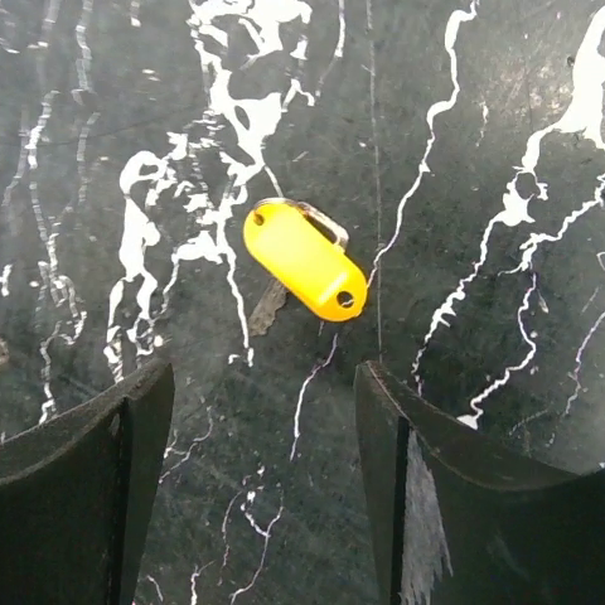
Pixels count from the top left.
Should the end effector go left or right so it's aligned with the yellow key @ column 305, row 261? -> right
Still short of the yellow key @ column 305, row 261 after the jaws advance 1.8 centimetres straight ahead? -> yes
